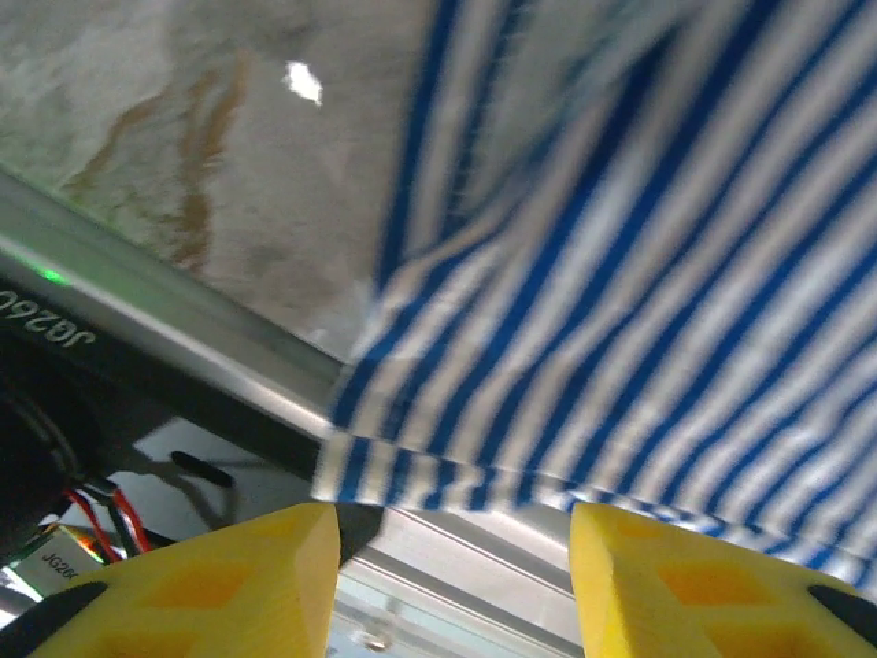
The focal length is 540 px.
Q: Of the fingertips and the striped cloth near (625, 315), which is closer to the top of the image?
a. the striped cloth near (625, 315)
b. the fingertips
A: a
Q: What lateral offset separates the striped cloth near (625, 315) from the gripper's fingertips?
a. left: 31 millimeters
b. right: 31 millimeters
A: b
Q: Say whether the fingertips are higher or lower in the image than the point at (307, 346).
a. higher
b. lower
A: b
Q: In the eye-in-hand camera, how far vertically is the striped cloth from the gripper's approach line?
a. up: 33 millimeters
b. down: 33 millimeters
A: a
